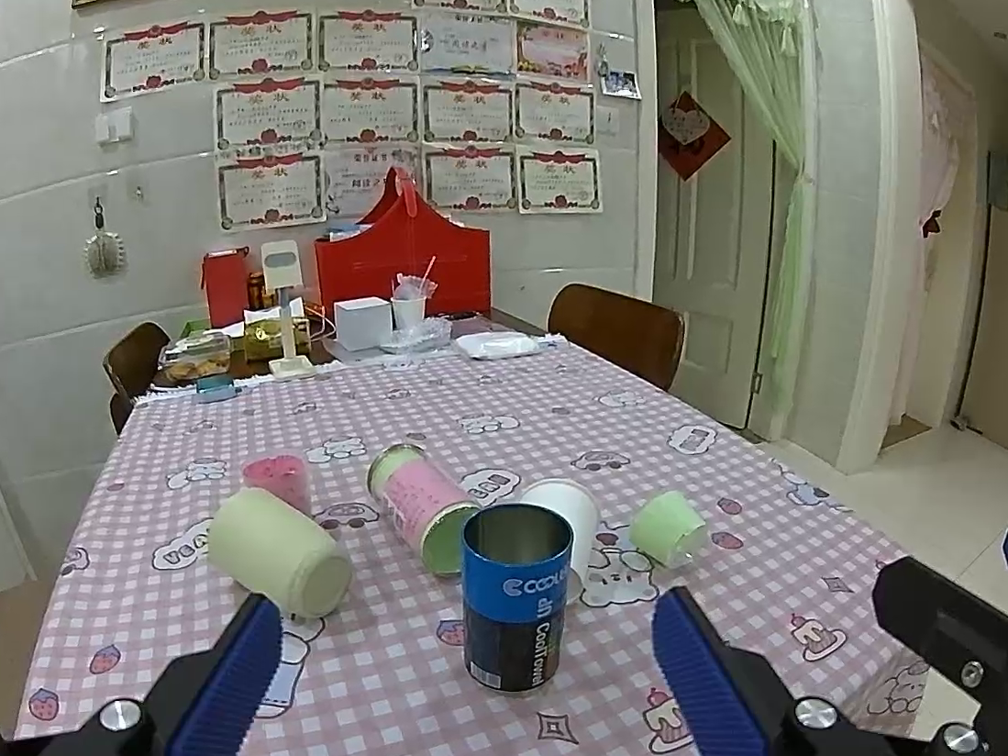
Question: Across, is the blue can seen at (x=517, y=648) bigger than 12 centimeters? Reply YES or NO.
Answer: NO.

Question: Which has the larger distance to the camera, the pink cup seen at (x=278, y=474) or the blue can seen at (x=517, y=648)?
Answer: The pink cup.

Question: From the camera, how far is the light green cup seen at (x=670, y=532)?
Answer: About 44.4 centimeters.

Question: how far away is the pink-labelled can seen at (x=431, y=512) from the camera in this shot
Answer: About 44.7 centimeters.

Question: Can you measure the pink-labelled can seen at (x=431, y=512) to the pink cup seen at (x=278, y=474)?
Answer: About 15.3 centimeters.

